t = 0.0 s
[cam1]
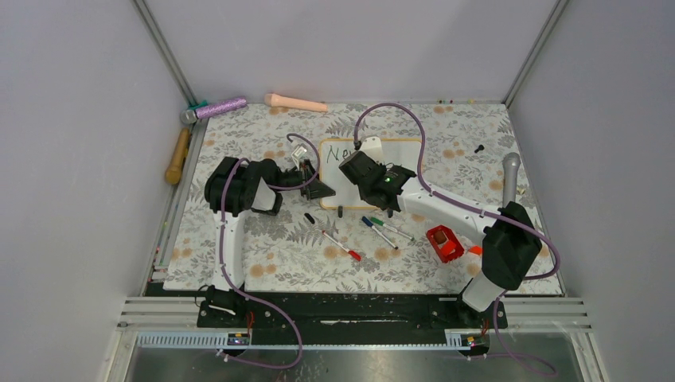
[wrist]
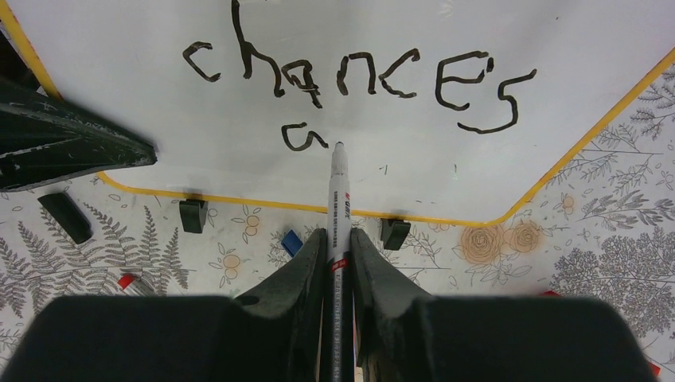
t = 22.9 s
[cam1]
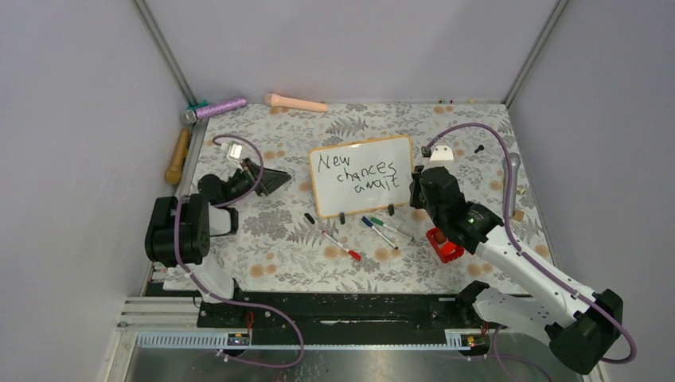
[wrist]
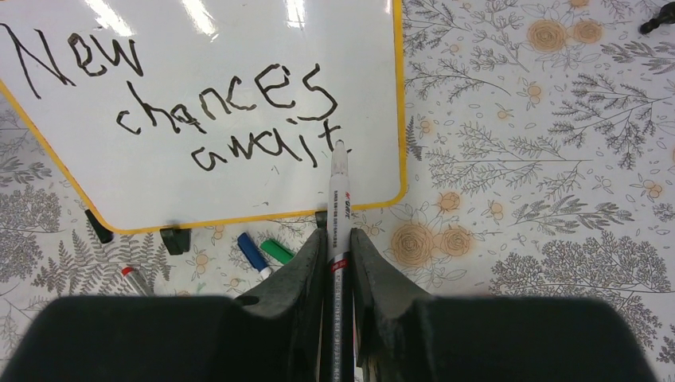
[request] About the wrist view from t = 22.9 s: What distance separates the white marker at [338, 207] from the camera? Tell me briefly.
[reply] 14.7 centimetres from the camera.
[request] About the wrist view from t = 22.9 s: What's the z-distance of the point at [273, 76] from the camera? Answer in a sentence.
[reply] The point at [273, 76] sits about 25.2 centimetres away.
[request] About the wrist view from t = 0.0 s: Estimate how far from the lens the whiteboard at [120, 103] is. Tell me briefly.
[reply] Estimated at 18.1 centimetres.
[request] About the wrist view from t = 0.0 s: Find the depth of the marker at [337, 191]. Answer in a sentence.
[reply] That's 15.6 centimetres.
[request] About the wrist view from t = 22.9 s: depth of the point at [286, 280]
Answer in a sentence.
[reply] Its depth is about 8.9 centimetres.
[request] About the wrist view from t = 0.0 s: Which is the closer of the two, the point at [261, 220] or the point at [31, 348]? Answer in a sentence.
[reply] The point at [31, 348] is the nearer one.
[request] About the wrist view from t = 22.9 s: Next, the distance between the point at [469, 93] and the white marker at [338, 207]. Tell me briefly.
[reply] Close to 27.5 centimetres.
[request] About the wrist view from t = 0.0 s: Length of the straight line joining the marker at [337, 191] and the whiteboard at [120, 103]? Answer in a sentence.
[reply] It's about 12.7 centimetres.
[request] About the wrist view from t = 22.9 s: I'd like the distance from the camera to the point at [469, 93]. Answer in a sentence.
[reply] I'd estimate 35.9 centimetres.
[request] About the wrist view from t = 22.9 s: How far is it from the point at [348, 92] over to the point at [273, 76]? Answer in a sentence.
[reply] That's roughly 5.7 centimetres.
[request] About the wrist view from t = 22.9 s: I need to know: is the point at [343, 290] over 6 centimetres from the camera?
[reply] Yep
